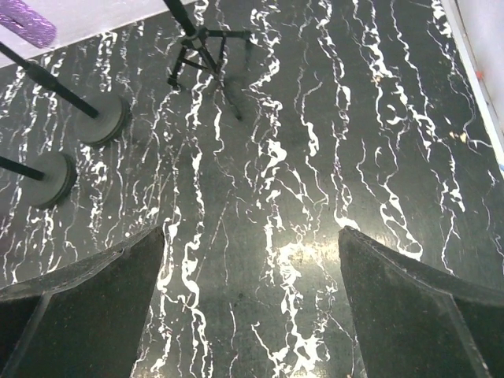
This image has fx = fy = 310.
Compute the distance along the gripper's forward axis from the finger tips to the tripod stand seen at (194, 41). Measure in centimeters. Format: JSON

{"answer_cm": 35}

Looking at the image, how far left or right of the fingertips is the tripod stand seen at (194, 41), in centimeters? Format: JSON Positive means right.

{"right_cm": -8}

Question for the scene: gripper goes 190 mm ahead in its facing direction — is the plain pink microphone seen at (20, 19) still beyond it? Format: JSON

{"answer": true}

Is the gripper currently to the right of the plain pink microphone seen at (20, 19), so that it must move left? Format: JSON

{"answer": true}

